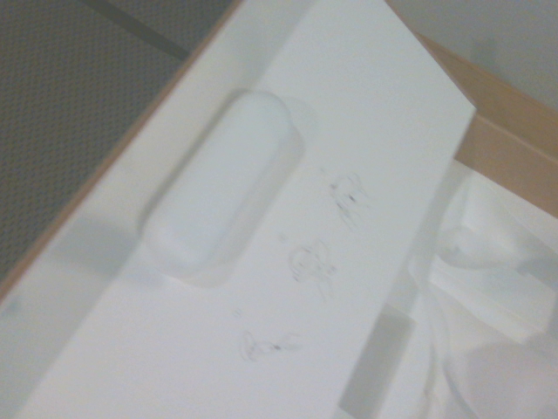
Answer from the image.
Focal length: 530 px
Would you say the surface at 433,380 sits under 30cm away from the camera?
no
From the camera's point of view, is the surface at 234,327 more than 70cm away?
no
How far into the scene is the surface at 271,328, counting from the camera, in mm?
322mm
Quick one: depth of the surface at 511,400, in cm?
46.9cm
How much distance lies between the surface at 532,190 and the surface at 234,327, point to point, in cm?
35.8cm
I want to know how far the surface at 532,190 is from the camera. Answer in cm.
52.0cm
